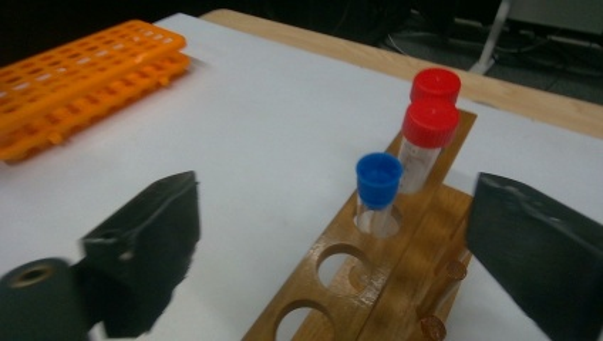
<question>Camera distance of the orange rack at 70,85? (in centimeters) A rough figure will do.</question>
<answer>about 33 centimeters</answer>
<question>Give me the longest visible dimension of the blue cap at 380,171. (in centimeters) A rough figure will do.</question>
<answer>about 2 centimeters</answer>
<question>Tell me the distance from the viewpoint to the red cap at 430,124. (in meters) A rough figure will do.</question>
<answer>about 0.12 meters</answer>
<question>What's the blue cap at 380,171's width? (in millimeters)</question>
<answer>about 14 millimeters</answer>
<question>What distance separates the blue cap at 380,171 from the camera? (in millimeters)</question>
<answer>about 113 millimeters</answer>
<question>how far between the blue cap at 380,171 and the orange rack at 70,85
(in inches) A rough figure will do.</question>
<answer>about 14 inches</answer>
